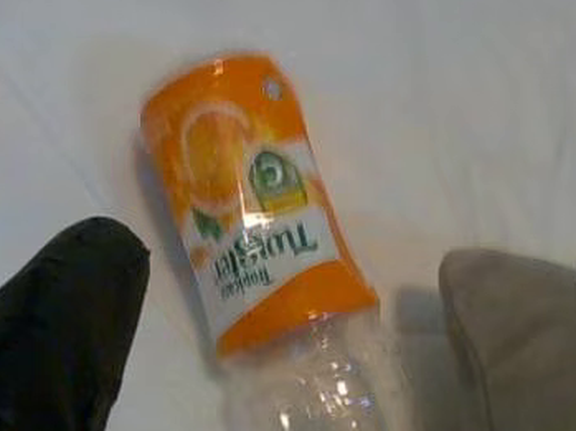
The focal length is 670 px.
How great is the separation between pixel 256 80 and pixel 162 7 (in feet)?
0.275

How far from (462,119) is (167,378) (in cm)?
19.2

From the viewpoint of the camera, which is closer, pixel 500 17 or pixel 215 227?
pixel 215 227

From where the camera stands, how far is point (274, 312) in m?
0.198

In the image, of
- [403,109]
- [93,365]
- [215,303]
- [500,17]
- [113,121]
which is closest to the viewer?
[93,365]

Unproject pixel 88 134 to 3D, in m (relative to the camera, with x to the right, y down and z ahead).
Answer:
(-0.072, -0.029, 0.245)

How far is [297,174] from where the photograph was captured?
21.6 cm

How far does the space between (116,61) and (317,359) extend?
0.466 ft

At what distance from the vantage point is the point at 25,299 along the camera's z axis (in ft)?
0.245

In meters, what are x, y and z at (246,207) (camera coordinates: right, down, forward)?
(-0.012, -0.003, 0.205)

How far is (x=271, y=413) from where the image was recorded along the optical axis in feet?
0.722

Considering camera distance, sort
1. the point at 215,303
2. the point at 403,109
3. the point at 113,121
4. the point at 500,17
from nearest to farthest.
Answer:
the point at 215,303, the point at 113,121, the point at 403,109, the point at 500,17

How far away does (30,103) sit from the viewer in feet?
0.794

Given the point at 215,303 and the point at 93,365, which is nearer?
the point at 93,365

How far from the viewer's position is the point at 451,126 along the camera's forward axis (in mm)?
321

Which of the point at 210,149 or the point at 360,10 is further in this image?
the point at 360,10

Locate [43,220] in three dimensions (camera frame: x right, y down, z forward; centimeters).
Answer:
(-8.1, 0.2, 22.7)

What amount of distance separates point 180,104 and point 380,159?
0.112 metres

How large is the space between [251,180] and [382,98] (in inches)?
4.93

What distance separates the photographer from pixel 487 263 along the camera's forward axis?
0.767ft

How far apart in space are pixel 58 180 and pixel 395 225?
13.3 centimetres

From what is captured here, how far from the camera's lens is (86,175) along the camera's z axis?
0.239 meters

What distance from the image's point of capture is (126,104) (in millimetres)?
256
